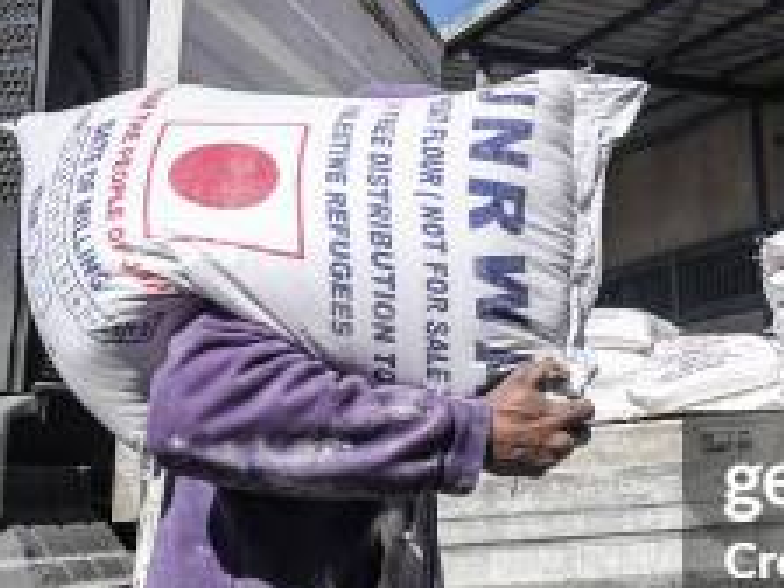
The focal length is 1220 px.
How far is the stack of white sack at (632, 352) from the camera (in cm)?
306.1
